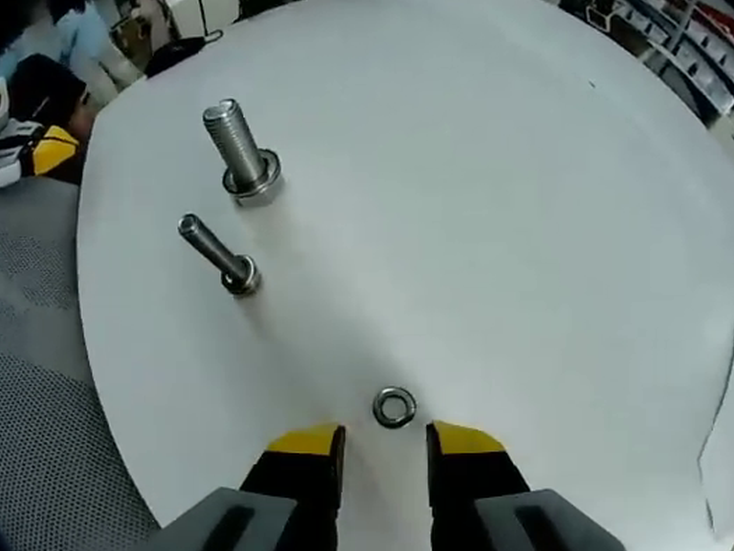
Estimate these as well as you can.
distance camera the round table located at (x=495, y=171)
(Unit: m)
0.171 meters
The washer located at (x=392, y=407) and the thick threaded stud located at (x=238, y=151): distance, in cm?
15.0 centimeters
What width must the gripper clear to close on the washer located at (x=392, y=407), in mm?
21 millimeters
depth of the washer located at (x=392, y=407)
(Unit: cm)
12.9 centimeters
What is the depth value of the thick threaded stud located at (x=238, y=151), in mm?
130 millimeters
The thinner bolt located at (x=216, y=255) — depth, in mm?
108 millimeters
